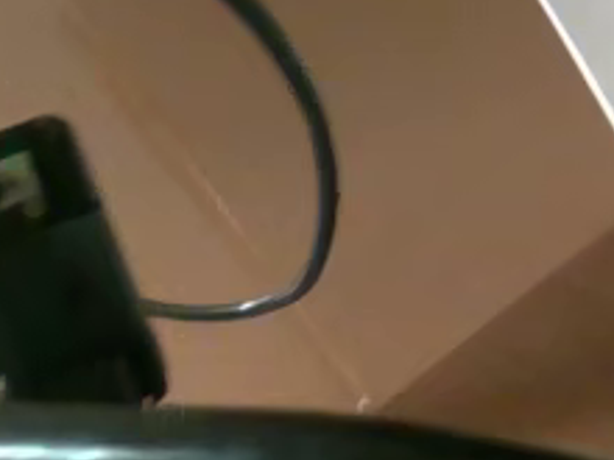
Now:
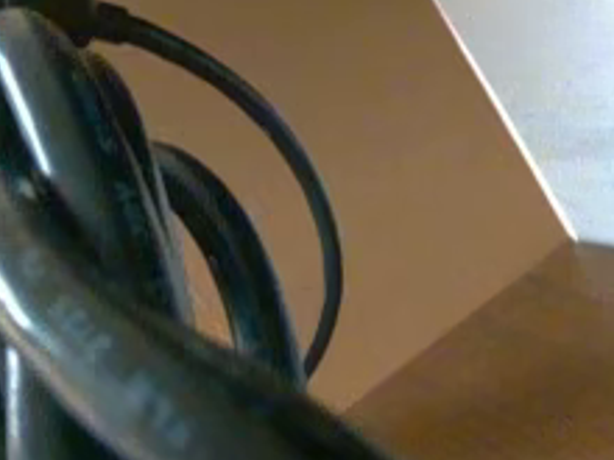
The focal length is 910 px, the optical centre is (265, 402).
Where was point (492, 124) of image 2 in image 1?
[568, 75]
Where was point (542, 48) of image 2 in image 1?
out of view
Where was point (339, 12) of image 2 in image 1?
out of view
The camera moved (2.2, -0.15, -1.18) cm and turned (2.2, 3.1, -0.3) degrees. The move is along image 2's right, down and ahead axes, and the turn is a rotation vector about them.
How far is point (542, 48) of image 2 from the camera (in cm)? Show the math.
In image 1: out of view, so can't triangulate
Estimated depth ≈ 88.4 cm
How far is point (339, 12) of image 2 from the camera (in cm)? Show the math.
In image 1: out of view, so can't triangulate
Estimated depth ≈ 96.6 cm
